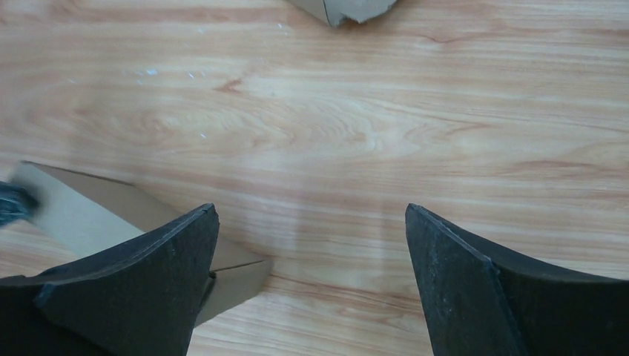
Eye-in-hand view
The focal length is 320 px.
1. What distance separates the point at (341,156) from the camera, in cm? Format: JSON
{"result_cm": 22.4}
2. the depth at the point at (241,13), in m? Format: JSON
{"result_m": 0.261}
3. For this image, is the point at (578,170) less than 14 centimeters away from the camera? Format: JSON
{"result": false}
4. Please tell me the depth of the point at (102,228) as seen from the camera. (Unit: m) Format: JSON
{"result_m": 0.153}
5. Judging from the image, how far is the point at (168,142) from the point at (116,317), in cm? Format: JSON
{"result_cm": 19.8}
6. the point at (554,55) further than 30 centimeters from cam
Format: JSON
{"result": false}
